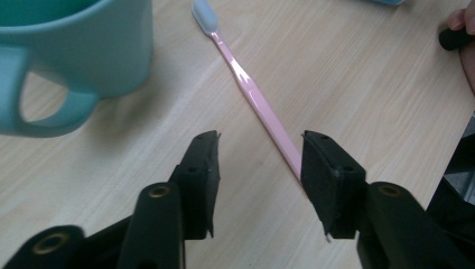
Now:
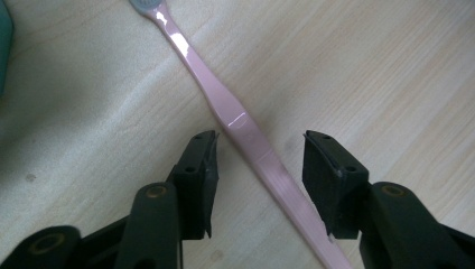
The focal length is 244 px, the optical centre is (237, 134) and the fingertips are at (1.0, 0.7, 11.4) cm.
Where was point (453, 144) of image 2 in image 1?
[395, 93]
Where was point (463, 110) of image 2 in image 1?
[395, 73]
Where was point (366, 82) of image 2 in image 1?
[329, 61]
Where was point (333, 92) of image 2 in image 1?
[310, 67]
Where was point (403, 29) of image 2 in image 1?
[344, 33]
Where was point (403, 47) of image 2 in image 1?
[346, 41]
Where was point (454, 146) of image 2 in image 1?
[397, 94]
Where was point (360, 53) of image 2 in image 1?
[322, 46]
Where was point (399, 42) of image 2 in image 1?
[343, 39]
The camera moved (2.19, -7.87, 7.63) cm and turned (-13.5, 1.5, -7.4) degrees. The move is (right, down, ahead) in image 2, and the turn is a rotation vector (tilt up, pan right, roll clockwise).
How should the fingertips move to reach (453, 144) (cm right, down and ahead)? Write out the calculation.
Same point in image 1: (395, 93)
Lens distortion: small
With the camera's turn undone = (395, 93) rotated by (13.5, -1.5, 7.4) degrees = (403, 54)
Parallax in y = 54 - 144 = -90 px
Pixels from centre = 54 - 134 = -80 px
Depth = (focal length * move down - pixels from centre * move ahead) / parallax = (244 * (-7.87) - (-80) * 7.63) / (-90) = (-1920.28 - (-610.4)) / (-90) = -1309.88 / (-90) = 14.6 cm
Right of the camera = (x - centre x) * depth / focal length = (453 - 237) * 14.6 / 244 = 12.9 cm
Down from the camera = (y - centre y) * depth / focal length = (144 - 134) * 14.6 / 244 = 0.6 cm
From the fingertips = (right, down, depth) - fingertips = (12.9, 0.6, 14.6) - (1.0, 0.7, 11.4) = (11.9, -0.1, 3.2) cm
Would the fingertips close on that exact spot? no
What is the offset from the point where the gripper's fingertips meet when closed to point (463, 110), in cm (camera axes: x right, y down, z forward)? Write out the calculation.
Same point in image 1: (395, 73)
Lens distortion: small
With the camera's turn undone = (395, 73) rotated by (13.5, -1.5, 7.4) degrees = (409, 32)
Parallax in y = 32 - 110 = -78 px
Pixels from centre = 32 - 134 = -102 px
Depth = (focal length * move down - pixels from centre * move ahead) / parallax = (244 * (-7.87) - (-102) * 7.63) / (-78) = (-1920.28 - (-778.26)) / (-78) = -1142.02 / (-78) = 14.6 cm
Right of the camera = (x - centre x) * depth / focal length = (463 - 237) * 14.6 / 244 = 13.5 cm
Down from the camera = (y - centre y) * depth / focal length = (110 - 134) * 14.6 / 244 = -1.4 cm
From the fingertips = (right, down, depth) - fingertips = (13.5, -1.4, 14.6) - (1.0, 0.7, 11.4) = (12.5, -2.1, 3.2) cm
Would the fingertips close on that exact spot? no
